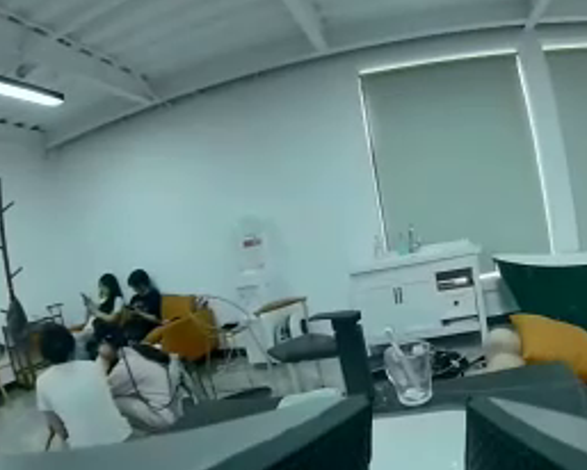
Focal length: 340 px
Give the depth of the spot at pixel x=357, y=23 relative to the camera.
2.73 m
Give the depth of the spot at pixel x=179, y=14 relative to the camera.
2.47 m
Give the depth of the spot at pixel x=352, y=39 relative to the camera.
2.76 m
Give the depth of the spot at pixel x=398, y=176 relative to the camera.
2.95 m
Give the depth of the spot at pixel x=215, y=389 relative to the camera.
2.75 m
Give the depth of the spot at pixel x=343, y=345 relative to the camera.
0.61 m
